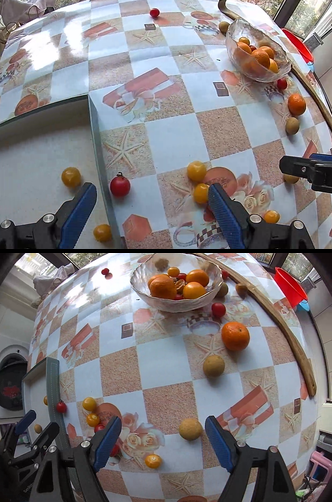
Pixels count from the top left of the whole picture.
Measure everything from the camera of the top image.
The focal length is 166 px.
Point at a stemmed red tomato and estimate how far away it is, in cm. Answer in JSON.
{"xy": [120, 186], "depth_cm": 16.0}
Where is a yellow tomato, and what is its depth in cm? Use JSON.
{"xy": [200, 193], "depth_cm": 16.1}
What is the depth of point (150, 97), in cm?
21.1
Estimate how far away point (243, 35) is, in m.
0.238
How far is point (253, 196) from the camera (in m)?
0.173
